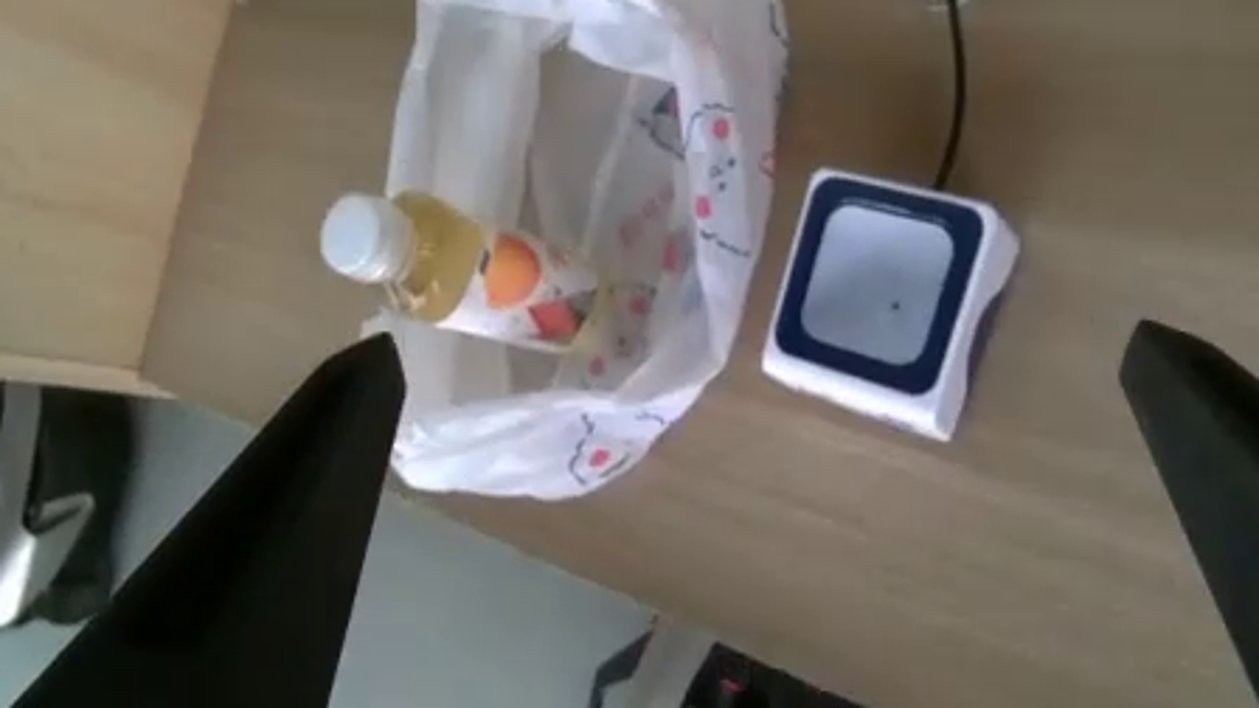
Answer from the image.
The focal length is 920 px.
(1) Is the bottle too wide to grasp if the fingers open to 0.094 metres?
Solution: nope
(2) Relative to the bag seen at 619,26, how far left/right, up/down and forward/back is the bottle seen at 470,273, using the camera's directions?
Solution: left: 0.075 metres, down: 0.134 metres, back: 0.018 metres
